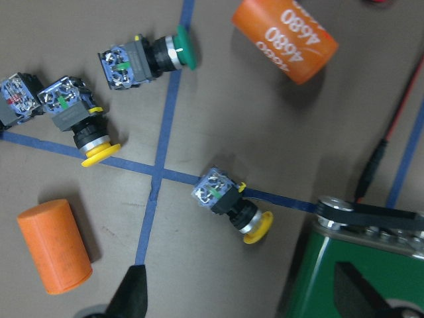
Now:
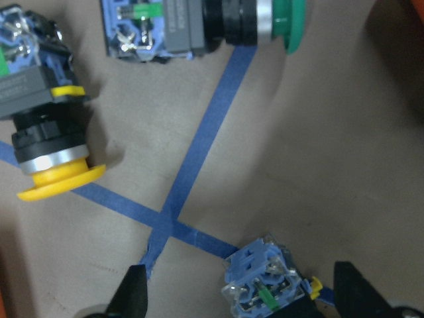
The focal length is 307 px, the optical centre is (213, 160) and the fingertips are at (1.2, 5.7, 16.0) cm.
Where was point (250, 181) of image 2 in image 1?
[196, 138]
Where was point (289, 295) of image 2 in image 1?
[225, 189]
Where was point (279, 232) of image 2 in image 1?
[220, 163]
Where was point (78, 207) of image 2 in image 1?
[110, 172]
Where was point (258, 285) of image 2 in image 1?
[208, 187]
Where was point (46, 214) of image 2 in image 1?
[94, 180]
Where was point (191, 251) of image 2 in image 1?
[176, 184]
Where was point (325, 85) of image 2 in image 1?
[220, 80]
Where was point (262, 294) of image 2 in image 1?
[211, 191]
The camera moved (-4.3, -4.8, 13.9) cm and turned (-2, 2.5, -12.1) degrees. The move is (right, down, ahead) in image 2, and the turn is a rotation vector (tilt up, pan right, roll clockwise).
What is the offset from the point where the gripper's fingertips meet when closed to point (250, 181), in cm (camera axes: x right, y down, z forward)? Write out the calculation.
In image 1: (196, 138)
Lens distortion: small
Without the rotation = (196, 138) rotated by (2, -2.5, 12.1) degrees = (189, 123)
Disparity in x = 189 − 250 = -61 px
Pixels from centre = 189 − 213 = -24 px
Depth = (focal length × move right − pixels from centre × move ahead) ÷ disparity = (307 × (-4.3) − (-24) × 13.9) ÷ (-61) = (-1320.1 − (-333.6)) ÷ (-61) = -986.5 ÷ (-61) = 16.2 cm
Right of the camera = (x − centre x) × depth ÷ focal length = (250 − 213) × 16.2 ÷ 307 = 2.0 cm
Down from the camera = (y − centre y) × depth ÷ focal length = (181 − 160) × 16.2 ÷ 307 = 1.1 cm
Offset = (right, down, depth) − fingertips = (2.0, 1.1, 16.2) − (1.2, 5.7, 16.0) = (0.8, -4.6, 0.2) cm
Between the fingers? no
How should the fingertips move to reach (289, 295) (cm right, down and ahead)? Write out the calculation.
In image 1: (225, 189)
Lens distortion: small
Without the rotation = (225, 189) rotated by (2, -2.5, 12.1) degrees = (206, 179)
Disparity in y = 179 − 295 = -116 px
Pixels from centre = 179 − 160 = 19 px
Depth = (focal length × move down − pixels from centre × move ahead) ÷ disparity = (307 × (-4.8) − 19 × 13.9) ÷ (-116) = (-1473.6 − 264.1) ÷ (-116) = -1737.7 ÷ (-116) = 15.0 cm
Right of the camera = (x − centre x) × depth ÷ focal length = (289 − 213) × 15.0 ÷ 307 = 3.7 cm
Down from the camera = (y − centre y) × depth ÷ focal length = (295 − 160) × 15.0 ÷ 307 = 6.6 cm
Offset = (right, down, depth) − fingertips = (3.7, 6.6, 15.0) − (1.2, 5.7, 16.0) = (2.5, 0.9, -1.0) cm
Between the fingers? maybe
